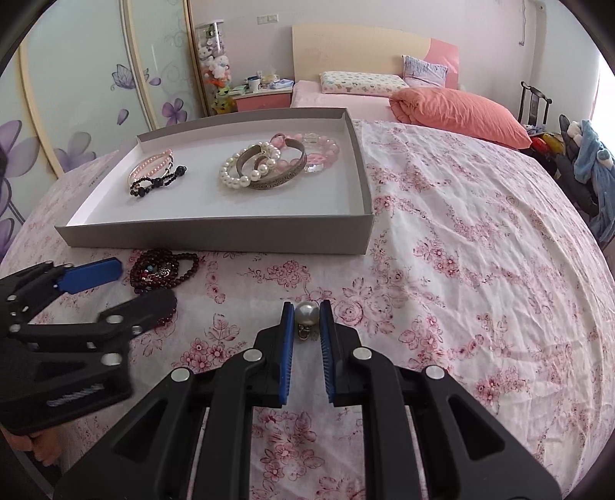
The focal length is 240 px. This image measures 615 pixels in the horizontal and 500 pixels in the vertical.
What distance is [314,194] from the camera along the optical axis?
193 millimetres

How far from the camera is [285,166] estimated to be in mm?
203

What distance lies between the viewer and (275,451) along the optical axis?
8.1 cm

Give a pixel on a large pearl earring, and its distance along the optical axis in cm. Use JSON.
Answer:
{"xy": [306, 312], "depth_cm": 11.8}

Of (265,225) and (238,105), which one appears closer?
(265,225)

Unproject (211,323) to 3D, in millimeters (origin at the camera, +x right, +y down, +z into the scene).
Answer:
(-56, 43, 126)

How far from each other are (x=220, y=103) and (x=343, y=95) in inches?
41.91

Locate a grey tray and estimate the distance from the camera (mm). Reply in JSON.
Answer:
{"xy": [215, 240], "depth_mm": 146}

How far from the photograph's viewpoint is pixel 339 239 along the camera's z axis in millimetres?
140

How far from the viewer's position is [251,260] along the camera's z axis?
0.154 metres

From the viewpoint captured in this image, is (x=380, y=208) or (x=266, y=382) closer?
(x=266, y=382)

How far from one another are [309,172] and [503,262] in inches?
7.42

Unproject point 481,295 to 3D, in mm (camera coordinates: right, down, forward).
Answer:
(117, 31, 126)

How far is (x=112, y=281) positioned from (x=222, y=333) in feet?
0.360

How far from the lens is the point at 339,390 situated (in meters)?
0.063

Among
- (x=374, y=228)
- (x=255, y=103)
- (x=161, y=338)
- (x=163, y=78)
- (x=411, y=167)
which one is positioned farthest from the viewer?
(x=255, y=103)

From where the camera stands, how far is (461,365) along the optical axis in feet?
0.327

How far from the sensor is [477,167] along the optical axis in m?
0.232

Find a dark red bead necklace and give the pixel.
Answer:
[163, 269]

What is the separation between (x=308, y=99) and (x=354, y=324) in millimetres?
1545
